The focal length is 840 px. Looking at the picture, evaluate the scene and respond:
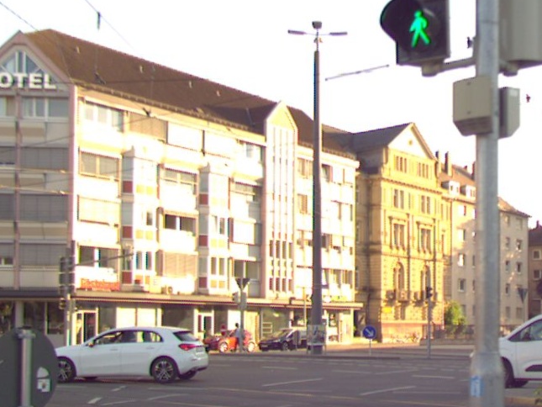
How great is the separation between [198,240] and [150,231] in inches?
189

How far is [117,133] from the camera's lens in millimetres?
58605

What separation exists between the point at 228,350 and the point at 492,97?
19653 millimetres

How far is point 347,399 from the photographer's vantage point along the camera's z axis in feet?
56.5

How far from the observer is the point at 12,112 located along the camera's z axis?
56800mm

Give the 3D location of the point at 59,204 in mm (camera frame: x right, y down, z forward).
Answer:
(-13087, 205, 55367)

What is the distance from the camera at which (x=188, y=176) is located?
210 feet

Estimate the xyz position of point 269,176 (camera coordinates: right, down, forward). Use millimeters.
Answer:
(0, -2077, 68456)

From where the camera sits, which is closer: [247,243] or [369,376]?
[369,376]

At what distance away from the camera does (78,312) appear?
183 ft

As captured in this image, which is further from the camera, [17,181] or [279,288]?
[279,288]

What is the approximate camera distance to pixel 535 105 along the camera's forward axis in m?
3.67

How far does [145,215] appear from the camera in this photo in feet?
195

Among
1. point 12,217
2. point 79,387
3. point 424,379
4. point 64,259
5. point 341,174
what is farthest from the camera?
point 341,174

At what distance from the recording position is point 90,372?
22164 mm

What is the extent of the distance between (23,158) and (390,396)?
139 ft

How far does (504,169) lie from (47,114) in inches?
2175

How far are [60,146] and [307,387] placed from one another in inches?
1517

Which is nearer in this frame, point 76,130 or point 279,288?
point 76,130

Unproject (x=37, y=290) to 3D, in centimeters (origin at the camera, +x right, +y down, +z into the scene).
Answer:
(-1444, 542, 5485)

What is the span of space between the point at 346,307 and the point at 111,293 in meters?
24.7

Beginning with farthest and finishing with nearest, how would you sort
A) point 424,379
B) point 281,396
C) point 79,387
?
point 424,379
point 79,387
point 281,396

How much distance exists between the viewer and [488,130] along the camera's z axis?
3.48m
